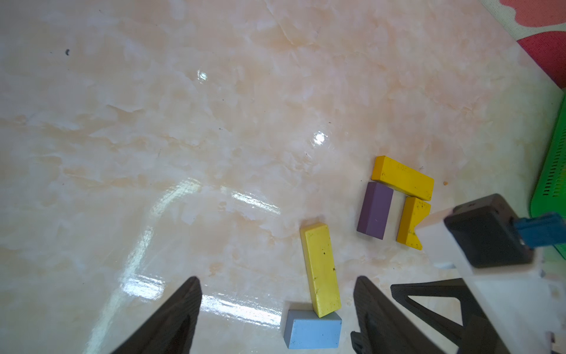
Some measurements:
(1) Tell me if the tool tip is pointed at the short light-blue block at pixel <311, 332> with no more than 2 in of miss.
Solution: No.
(2) How much distance separates the camera from the long yellow block at pixel <315, 235>?
Solution: 8.4 in.
(3) If the gripper were to line up with the purple block at pixel <378, 197>, would it shift left or right?
Solution: Right.
(4) Please report the left/right offset of the short yellow block at pixel <417, 208> from the gripper.
Solution: Right by 7.1 in.
(5) Sideways, where's the long yellow block at pixel <315, 235> compared to the fingertips?
Solution: Right by 1.5 in.
